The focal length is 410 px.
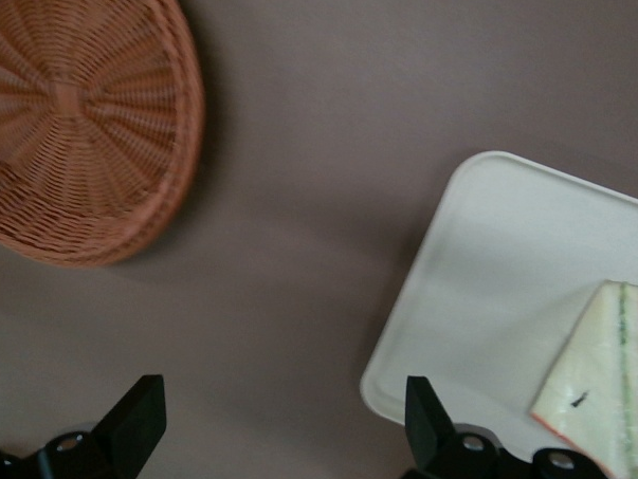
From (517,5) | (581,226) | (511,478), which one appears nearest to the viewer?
(511,478)

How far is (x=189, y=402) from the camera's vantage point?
1.484ft

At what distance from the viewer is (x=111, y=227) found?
15.13 inches

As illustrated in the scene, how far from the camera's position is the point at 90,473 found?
3.48 inches

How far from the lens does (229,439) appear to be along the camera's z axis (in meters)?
0.454

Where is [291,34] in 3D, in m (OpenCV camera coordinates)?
(-0.023, -0.168, 0.339)

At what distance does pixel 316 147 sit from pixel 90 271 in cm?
27.8

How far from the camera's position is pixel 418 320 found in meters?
0.374

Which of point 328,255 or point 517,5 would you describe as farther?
point 328,255

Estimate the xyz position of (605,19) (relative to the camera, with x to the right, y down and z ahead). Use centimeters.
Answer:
(20.5, -15.7, 29.6)

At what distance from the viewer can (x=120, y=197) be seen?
0.389 m

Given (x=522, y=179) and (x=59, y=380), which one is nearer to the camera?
(x=522, y=179)

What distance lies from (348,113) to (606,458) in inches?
15.24

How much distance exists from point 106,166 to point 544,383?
17.70 inches

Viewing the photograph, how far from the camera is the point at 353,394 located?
1.340 ft

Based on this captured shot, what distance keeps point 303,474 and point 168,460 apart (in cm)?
16.5

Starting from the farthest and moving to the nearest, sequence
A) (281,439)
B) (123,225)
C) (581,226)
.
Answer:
(281,439) > (123,225) > (581,226)

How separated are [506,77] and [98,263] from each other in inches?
14.72

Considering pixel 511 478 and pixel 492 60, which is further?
pixel 492 60

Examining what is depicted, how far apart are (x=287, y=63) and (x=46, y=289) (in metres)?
0.360

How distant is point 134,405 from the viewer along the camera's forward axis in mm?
123

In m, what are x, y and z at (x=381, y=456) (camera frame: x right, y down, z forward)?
(0.065, 0.226, 0.420)

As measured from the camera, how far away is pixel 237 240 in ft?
1.289
